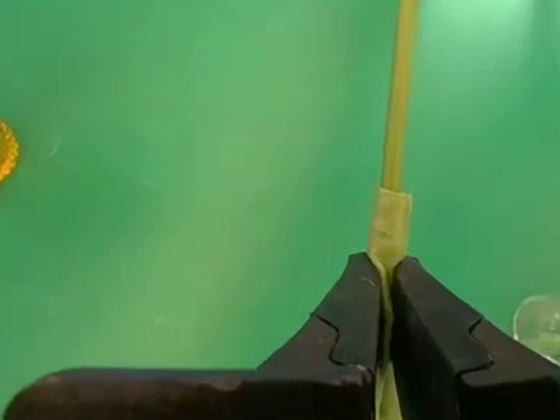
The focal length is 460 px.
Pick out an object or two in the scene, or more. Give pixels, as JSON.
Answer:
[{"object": "long green stem", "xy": [402, 96]}]

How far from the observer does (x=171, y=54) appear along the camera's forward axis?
0.406 m

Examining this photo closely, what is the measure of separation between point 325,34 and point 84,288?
0.293 meters

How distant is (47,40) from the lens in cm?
40.3

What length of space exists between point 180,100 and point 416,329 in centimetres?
36.2

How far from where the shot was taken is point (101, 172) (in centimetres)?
38.3

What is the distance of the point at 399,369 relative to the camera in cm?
8.1

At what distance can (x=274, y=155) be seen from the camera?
393 mm

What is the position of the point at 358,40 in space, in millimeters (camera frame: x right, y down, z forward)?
(73, -158, 419)

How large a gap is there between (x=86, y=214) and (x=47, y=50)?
14.3 centimetres

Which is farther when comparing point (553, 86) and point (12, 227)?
point (553, 86)

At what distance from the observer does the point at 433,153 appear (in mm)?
401

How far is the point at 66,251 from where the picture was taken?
0.370 meters

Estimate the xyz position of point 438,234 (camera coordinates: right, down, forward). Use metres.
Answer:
(0.137, 0.021, 0.387)

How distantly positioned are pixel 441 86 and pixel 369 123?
81mm

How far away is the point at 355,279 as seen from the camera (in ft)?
0.293
